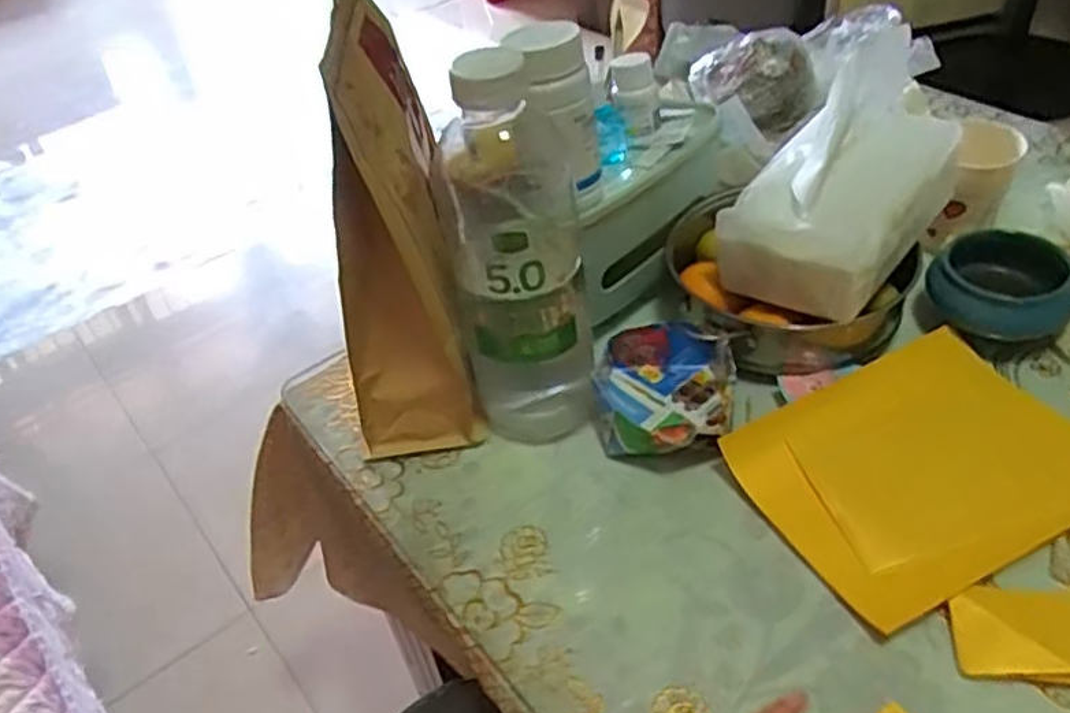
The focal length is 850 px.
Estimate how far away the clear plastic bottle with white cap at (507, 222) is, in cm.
52.1
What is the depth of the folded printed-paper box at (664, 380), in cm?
56.1
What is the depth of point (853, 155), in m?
0.516
